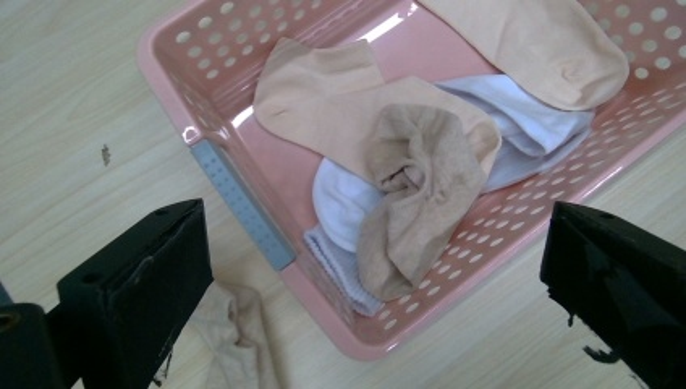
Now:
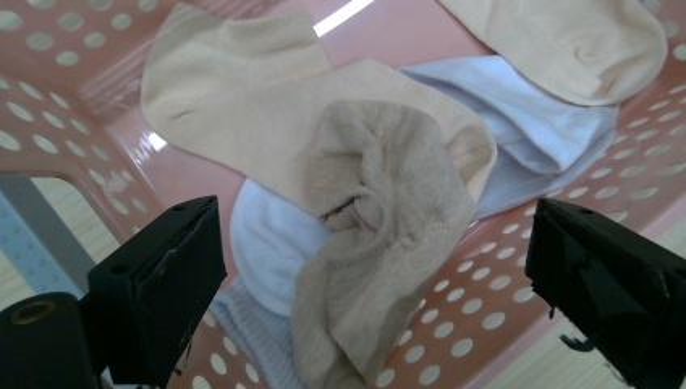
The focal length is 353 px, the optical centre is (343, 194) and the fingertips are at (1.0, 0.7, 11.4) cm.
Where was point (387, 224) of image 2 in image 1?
[426, 183]
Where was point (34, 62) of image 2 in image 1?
[196, 76]
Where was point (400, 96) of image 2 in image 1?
[434, 101]
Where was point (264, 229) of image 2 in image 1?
[336, 193]
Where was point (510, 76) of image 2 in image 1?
[513, 89]
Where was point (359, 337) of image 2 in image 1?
[407, 259]
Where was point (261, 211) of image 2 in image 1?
[334, 180]
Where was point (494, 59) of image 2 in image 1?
[501, 77]
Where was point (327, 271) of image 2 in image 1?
[386, 215]
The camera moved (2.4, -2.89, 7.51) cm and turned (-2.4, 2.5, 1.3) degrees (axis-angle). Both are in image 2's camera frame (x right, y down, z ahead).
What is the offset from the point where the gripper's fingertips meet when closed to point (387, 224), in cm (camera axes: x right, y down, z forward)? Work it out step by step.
Same point in image 1: (426, 183)
Lens distortion: small
With the camera's turn undone = (426, 183) rotated by (2.4, -2.5, -1.3) degrees = (410, 167)
Disparity in y = 167 - 224 = -57 px
Pixels from centre = 167 - 194 = -27 px
Depth = (focal length · move down - pixels from centre · move ahead) / disparity = (353 · (-2.89) - (-27) · 7.51) / (-57) = (-1020.17 - (-202.77)) / (-57) = -817.4 / (-57) = 14.3 cm
Right of the camera = (x - centre x) · depth / focal length = (387 - 343) · 14.3 / 353 = 1.8 cm
Down from the camera = (y - centre y) · depth / focal length = (224 - 194) · 14.3 / 353 = 1.2 cm
Offset = (right, down, depth) - fingertips = (1.8, 1.2, 14.3) - (1.0, 0.7, 11.4) = (0.8, 0.5, 2.9) cm
Would closing now pinch that exact spot? no
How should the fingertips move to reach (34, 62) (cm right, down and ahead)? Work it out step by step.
Same point in image 1: (196, 76)
Lens distortion: small
With the camera's turn undone = (196, 76) rotated by (2.4, -2.5, -1.3) degrees = (172, 60)
Disparity in x = 172 - 34 = 138 px
Pixels from centre = 172 - 343 = -171 px
Depth = (focal length · move right - pixels from centre · move ahead) / disparity = (353 · 2.4 - (-171) · 7.51) / 138 = (847.2 - (-1284.21)) / 138 = 2131.41 / 138 = 15.4 cm
Right of the camera = (x - centre x) · depth / focal length = (34 - 343) · 15.4 / 353 = -13.5 cm
Down from the camera = (y - centre y) · depth / focal length = (62 - 194) · 15.4 / 353 = -5.8 cm
Offset = (right, down, depth) - fingertips = (-13.5, -5.8, 15.4) - (1.0, 0.7, 11.4) = (-14.5, -6.5, 4.0) cm
Would closing now pinch that exact spot? no
